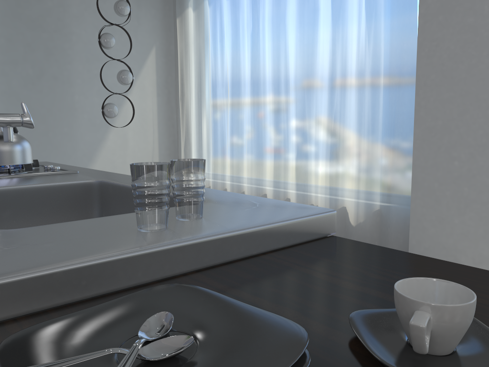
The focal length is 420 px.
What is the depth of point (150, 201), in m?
0.727
